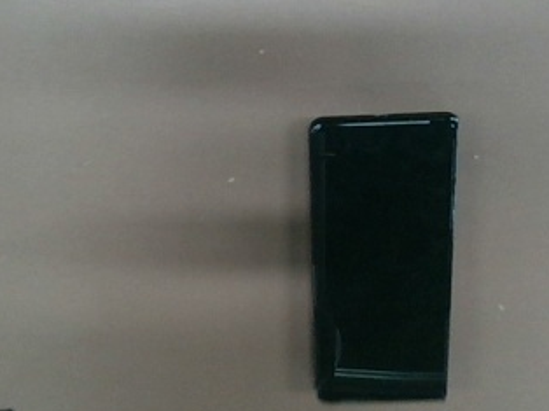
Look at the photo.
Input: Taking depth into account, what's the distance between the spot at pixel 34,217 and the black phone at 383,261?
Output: Approx. 0.180 meters.
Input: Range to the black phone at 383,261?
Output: Approx. 0.347 meters.
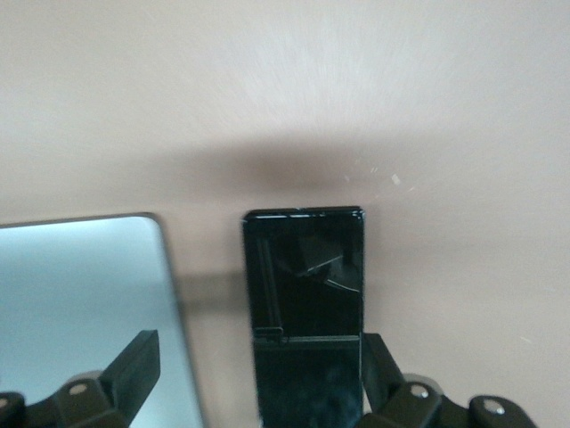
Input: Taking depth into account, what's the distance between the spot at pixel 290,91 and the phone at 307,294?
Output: Approx. 0.113 meters.
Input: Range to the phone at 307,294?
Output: Approx. 0.197 meters.
